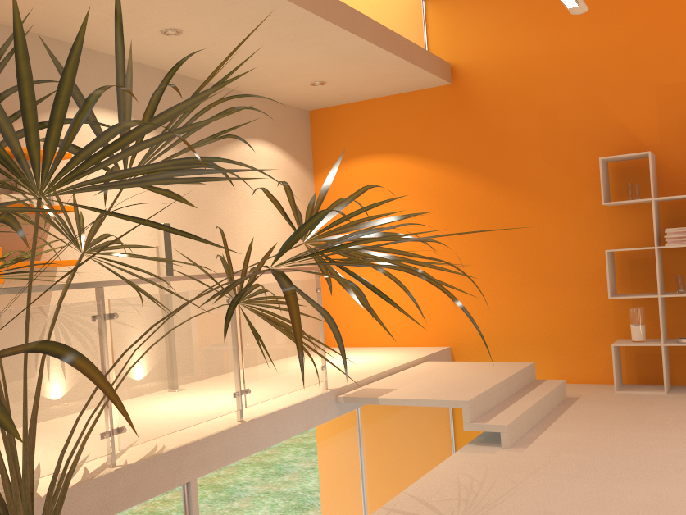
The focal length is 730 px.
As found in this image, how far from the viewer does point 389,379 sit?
19.1ft

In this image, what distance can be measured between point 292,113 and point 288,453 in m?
4.06

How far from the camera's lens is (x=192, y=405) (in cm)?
399

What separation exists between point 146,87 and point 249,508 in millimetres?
3380

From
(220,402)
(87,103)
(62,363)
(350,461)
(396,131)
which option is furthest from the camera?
(396,131)

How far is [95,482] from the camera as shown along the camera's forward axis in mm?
3349

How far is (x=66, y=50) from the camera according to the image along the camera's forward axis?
17.1 ft

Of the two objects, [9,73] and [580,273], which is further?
[580,273]

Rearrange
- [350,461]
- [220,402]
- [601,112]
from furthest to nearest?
1. [601,112]
2. [350,461]
3. [220,402]

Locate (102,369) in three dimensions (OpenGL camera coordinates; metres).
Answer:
(-1.14, -0.53, -3.47)

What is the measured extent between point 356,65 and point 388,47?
1.41ft

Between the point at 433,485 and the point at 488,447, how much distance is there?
0.84m

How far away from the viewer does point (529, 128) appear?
6798 mm

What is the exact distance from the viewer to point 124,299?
3622 mm

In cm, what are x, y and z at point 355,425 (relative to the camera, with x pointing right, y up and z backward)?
(9, -129, -556)

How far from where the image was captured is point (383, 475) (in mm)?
5917

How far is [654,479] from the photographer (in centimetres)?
380

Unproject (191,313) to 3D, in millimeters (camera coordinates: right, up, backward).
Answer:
(-837, -310, -4031)

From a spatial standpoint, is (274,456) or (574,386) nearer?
(274,456)

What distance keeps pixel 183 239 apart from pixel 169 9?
2.03 m

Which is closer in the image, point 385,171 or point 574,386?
point 574,386

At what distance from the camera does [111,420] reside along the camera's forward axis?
3.52 m

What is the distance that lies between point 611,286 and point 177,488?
159 inches
